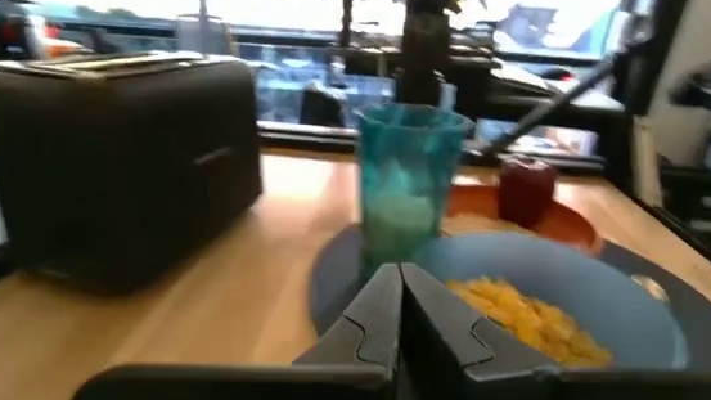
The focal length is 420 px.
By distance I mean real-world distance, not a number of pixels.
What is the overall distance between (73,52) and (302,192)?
84.19 inches

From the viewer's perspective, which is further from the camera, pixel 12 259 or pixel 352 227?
pixel 352 227

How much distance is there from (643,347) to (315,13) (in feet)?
10.98

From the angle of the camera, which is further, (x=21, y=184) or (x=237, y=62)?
(x=237, y=62)

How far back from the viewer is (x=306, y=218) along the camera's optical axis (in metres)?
0.51

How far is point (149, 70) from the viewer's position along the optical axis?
0.33 metres

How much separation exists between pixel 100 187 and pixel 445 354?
31.2cm

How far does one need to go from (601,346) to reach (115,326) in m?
0.36

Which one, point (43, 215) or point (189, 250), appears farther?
point (189, 250)

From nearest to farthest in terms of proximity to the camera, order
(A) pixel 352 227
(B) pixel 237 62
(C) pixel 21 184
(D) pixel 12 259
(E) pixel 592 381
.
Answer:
1. (E) pixel 592 381
2. (C) pixel 21 184
3. (D) pixel 12 259
4. (B) pixel 237 62
5. (A) pixel 352 227

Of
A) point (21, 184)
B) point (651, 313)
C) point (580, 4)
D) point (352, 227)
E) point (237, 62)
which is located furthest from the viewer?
point (580, 4)

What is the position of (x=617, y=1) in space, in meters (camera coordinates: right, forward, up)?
(1.992, 3.140, 1.505)

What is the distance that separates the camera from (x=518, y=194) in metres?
0.47

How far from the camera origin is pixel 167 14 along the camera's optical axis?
3.23 metres

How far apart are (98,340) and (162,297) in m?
0.06

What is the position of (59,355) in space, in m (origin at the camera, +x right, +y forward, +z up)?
(-0.205, 0.285, -0.108)

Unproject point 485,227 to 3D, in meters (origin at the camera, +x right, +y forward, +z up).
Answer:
(0.148, 0.475, -0.031)

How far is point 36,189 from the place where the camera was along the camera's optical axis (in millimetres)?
312

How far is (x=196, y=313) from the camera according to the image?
33.5 centimetres

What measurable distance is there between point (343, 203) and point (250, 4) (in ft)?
10.30

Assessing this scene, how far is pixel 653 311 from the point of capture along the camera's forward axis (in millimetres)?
262

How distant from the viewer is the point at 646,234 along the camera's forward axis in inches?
20.91

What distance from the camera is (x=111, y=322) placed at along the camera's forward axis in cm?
31.9
